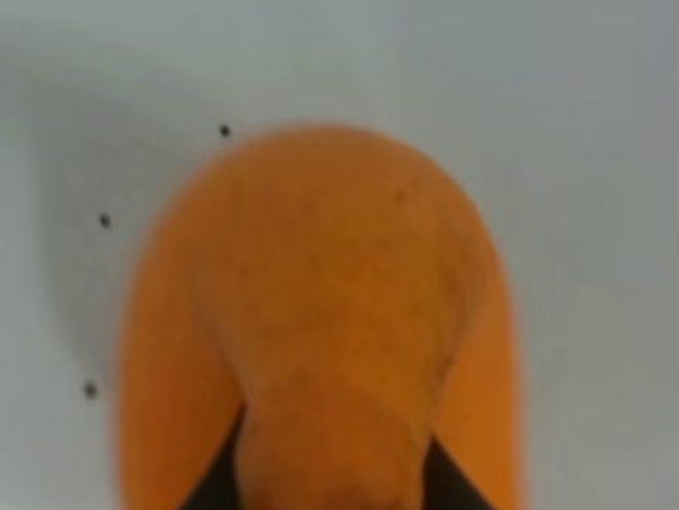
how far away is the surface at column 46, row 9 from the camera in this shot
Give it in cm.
The image puts the surface at column 46, row 9 at a depth of 17.5 cm.
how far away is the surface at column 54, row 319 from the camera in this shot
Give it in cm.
The image puts the surface at column 54, row 319 at a depth of 18.1 cm.
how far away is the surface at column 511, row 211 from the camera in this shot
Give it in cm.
The image puts the surface at column 511, row 211 at a depth of 18.6 cm.
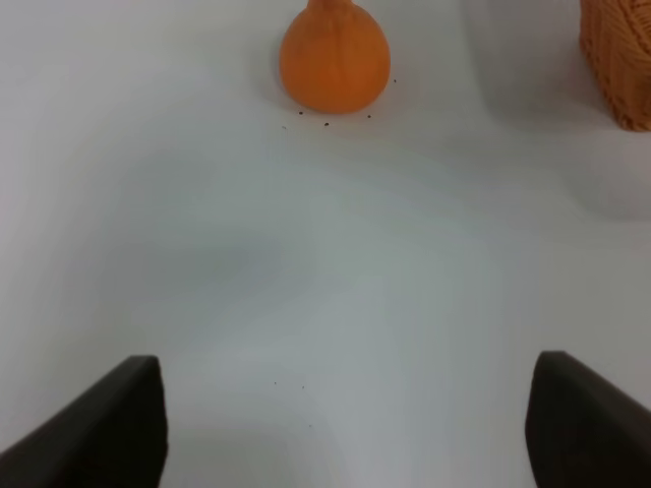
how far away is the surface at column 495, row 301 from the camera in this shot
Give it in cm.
The image puts the surface at column 495, row 301 at a depth of 39.1 cm.
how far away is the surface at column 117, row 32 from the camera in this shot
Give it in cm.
The image puts the surface at column 117, row 32 at a depth of 54.1 cm.
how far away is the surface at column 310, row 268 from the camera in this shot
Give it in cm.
The image puts the surface at column 310, row 268 at a depth of 40.8 cm.
